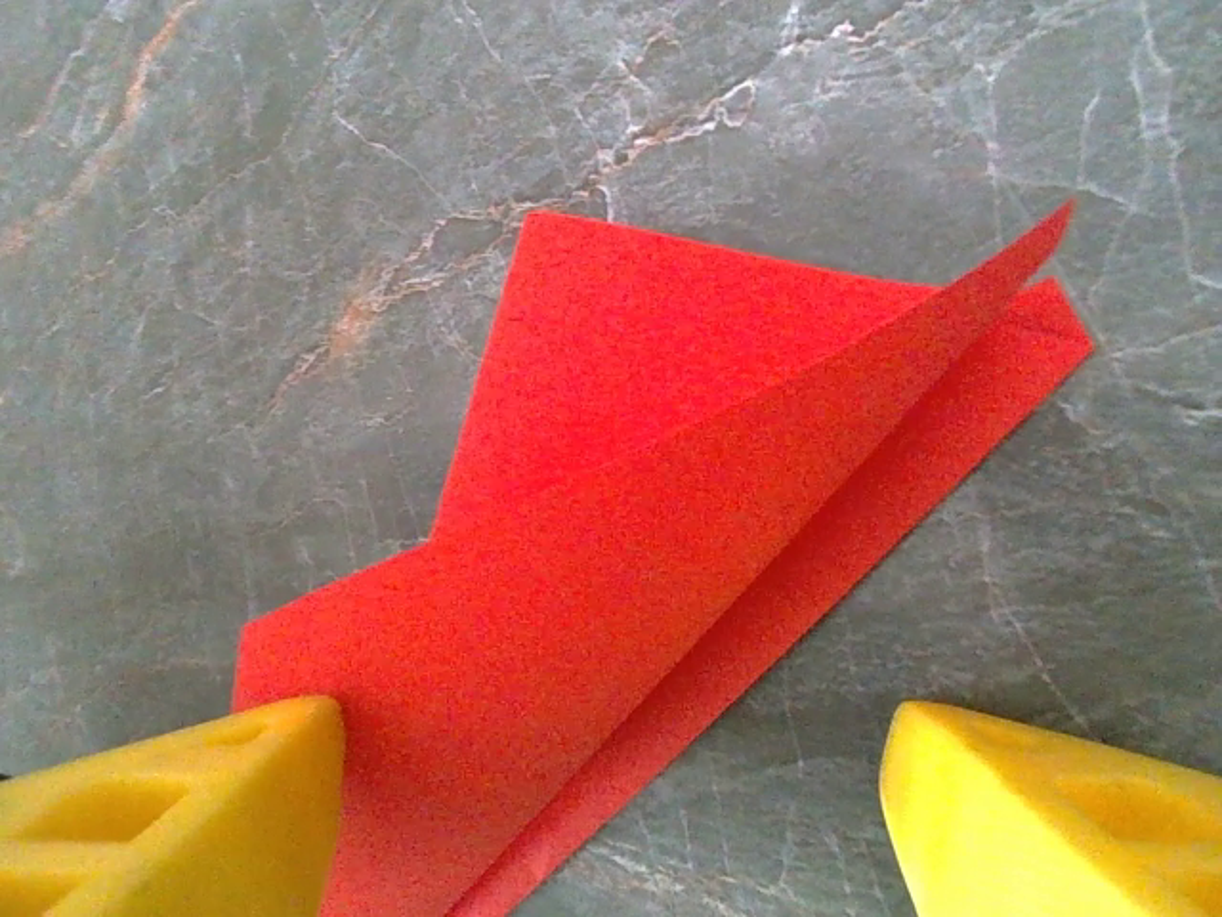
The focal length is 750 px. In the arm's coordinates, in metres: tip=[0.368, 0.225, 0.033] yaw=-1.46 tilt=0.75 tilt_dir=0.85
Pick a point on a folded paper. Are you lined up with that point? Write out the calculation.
Folded paper: at (669, 516)
Spot straight below the gripper: (636, 726)
Offset right in the image ~ 0.008 m
Offset up in the image ~ 0.026 m
Image right, in the arm's axes = (cos(yaw), sin(yaw)) = (cos(-1.46), sin(-1.46)) = (0.111, -0.994)
Image up, in the arm's axes = (-sin(yaw), cos(yaw)) = (0.994, 0.111)
Move = offset right * image right + offset up * image up = 0.008 * (0.111, -0.994) + 0.026 * (0.994, 0.111) = (0.027, -0.005) m
New position = tip + move = (0.368, 0.225) + (0.027, -0.005) = (0.395, 0.220) m
Distance to move = sqrt(0.027**2 + (-0.005)**2) = 0.027 m
Lined up (within 0.02 m)? 0.027 >= 0.02, so no
